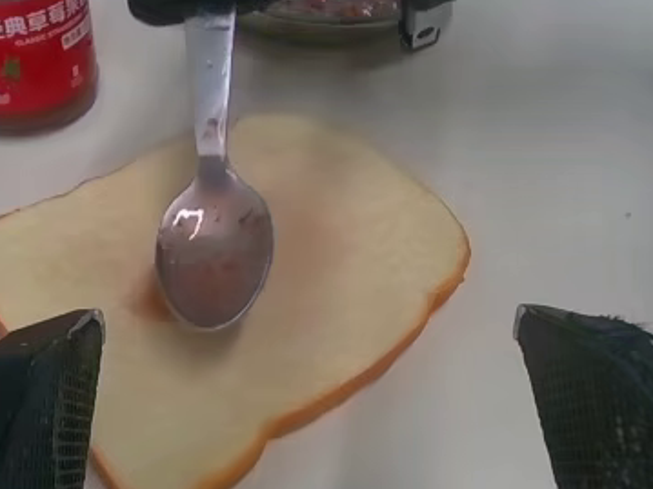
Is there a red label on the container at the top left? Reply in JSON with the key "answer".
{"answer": "yes"}
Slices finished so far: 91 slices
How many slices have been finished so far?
91 slices have been finished so far.
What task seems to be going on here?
Jam seems to be getting spread on a slice of bread.
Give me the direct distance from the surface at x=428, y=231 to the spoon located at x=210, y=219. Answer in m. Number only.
0.079
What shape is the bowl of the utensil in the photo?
It is oval.
